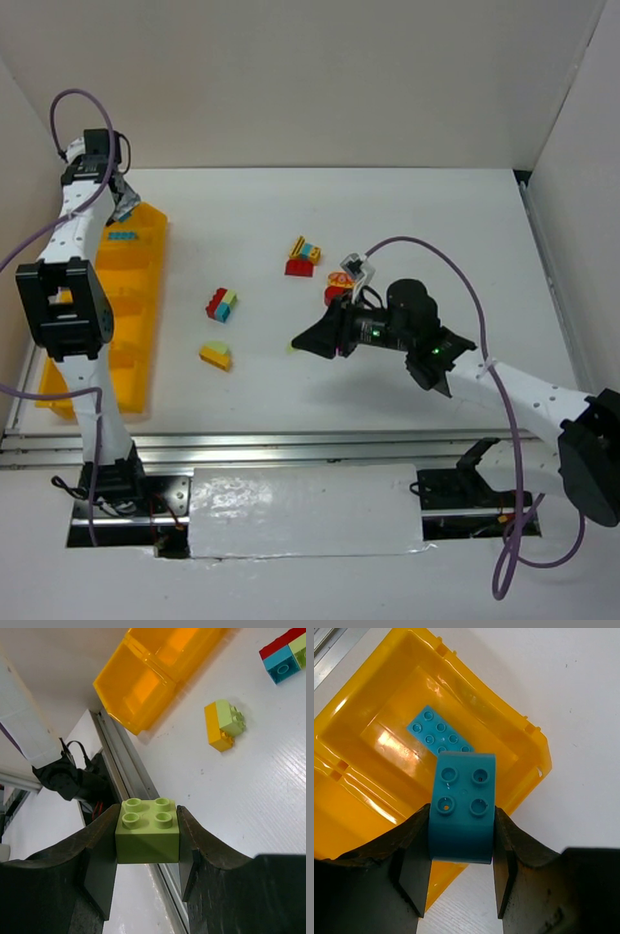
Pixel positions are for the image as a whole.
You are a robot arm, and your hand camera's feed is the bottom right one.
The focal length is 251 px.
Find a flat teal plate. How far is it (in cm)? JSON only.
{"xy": [439, 738], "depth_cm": 24.3}
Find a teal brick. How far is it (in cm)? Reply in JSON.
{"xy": [463, 803], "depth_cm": 12.6}
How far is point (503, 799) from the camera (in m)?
0.244
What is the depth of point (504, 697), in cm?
27.0
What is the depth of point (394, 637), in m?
0.177
